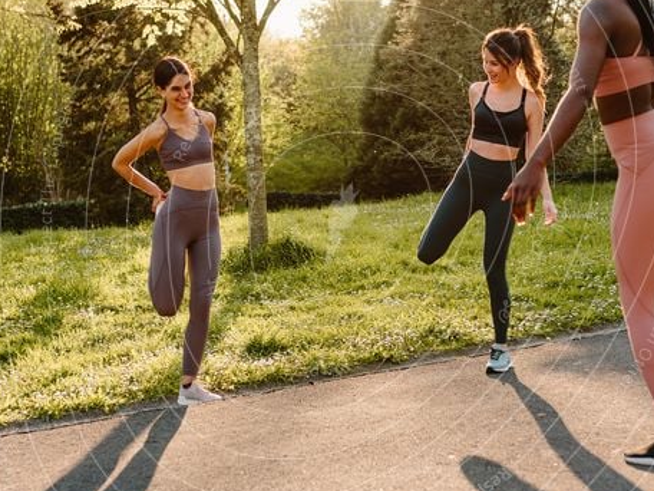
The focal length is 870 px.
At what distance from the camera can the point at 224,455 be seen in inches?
173

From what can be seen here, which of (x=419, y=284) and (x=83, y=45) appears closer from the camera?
(x=419, y=284)

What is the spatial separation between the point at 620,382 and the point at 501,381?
2.42ft

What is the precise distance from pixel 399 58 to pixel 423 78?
0.83 metres

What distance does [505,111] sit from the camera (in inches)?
229

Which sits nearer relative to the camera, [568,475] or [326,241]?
[568,475]

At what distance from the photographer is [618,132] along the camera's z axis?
3.69 m

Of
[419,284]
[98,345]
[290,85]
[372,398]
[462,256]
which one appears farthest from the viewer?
[290,85]

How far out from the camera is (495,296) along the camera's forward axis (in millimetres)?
5845

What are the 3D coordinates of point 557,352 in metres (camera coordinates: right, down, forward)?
(1.70, 0.79, 6.34)

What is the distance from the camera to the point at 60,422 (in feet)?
17.3

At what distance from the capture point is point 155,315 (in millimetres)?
8248

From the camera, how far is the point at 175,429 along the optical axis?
4954 mm

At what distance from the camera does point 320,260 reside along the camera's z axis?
1020cm

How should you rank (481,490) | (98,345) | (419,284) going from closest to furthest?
(481,490) → (98,345) → (419,284)

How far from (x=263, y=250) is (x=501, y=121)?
4589mm

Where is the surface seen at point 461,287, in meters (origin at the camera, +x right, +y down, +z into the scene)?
(1.40, 0.44, 9.03)

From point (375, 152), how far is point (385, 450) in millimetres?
16037

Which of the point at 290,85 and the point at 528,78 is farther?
the point at 290,85

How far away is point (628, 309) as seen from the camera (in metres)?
3.75

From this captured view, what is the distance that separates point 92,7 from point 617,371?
15281mm

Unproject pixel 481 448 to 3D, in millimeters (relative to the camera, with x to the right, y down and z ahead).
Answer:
(756, 995, 4211)

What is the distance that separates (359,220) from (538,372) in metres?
9.11
